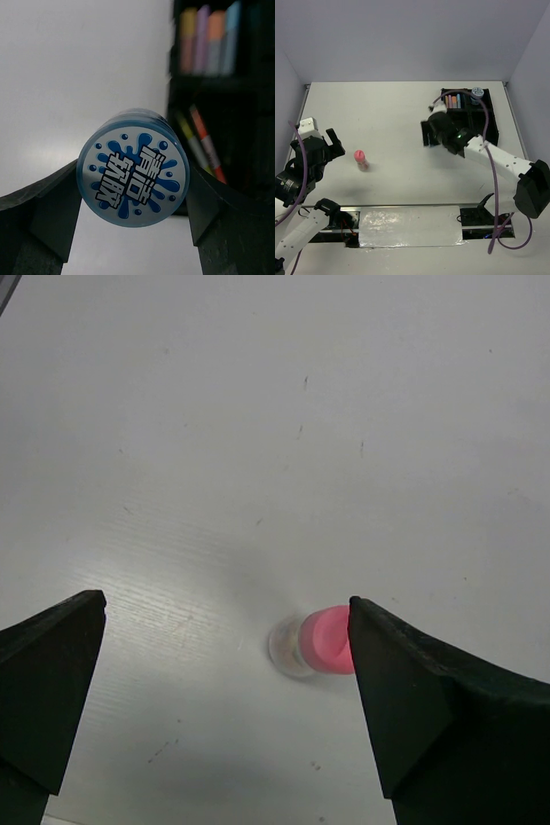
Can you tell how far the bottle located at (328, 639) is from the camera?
10.5in.
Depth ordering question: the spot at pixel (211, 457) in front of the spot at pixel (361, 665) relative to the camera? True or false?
False.
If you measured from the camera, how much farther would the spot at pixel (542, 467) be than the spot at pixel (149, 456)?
3.6in.
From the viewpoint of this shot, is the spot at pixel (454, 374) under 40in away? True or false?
True.
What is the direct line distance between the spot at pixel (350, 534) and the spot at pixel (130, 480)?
8.1in.
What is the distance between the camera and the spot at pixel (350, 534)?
16.7in.
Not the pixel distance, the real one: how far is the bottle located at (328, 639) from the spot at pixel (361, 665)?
5.3in.
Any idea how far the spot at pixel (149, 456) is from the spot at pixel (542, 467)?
15.9in.
